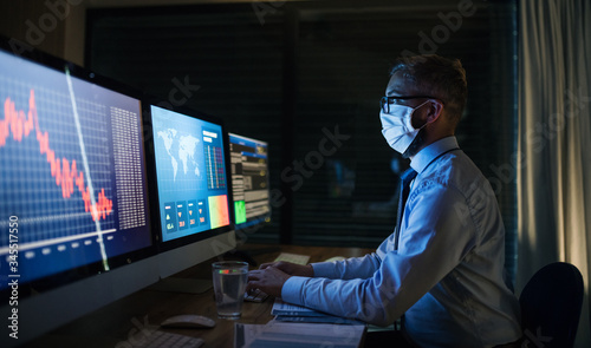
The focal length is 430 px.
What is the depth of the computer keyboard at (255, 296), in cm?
117.9
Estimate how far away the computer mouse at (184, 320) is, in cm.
92.2
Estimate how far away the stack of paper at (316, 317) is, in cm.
102.8
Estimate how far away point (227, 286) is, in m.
1.025
